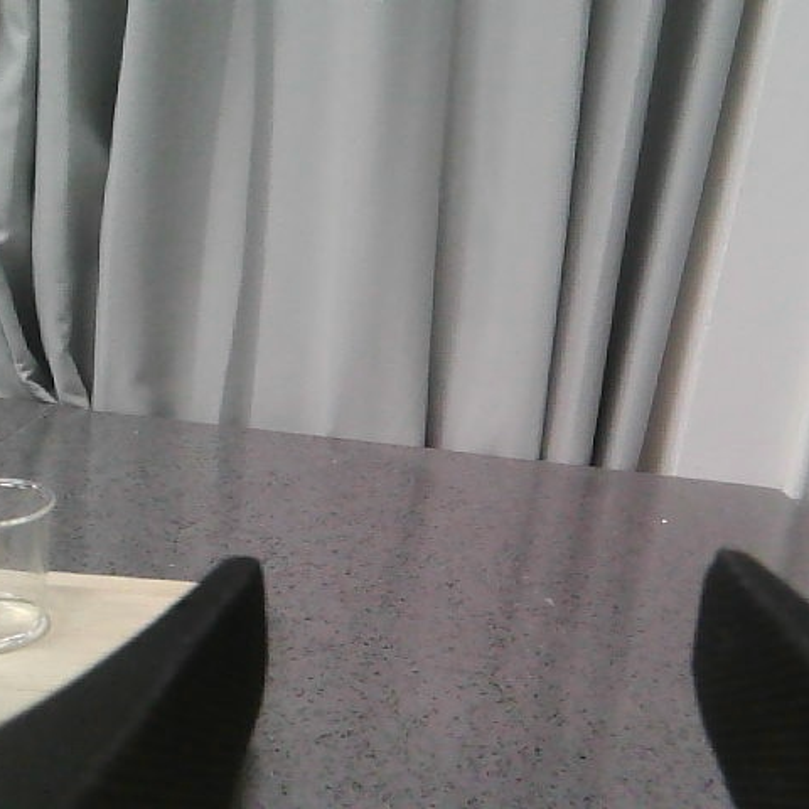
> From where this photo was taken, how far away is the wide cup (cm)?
35.7 cm
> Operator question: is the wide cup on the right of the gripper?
No
